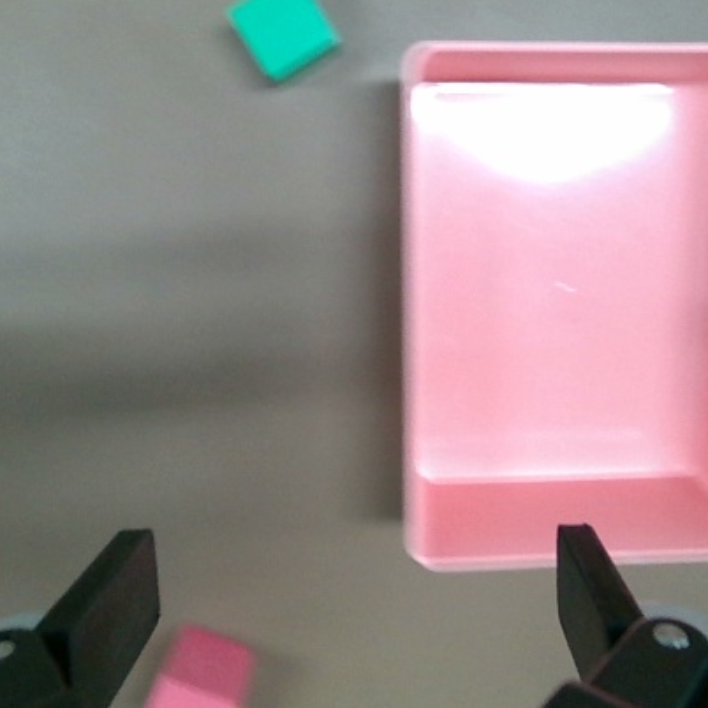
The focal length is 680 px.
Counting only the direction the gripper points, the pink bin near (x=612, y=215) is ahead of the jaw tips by 34.5 centimetres.
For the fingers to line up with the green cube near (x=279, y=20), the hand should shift 6.2 centimetres left.
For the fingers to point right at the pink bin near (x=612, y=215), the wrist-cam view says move up.
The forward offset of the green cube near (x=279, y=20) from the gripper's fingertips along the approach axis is 27.8 centimetres.
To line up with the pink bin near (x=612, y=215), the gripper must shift right.
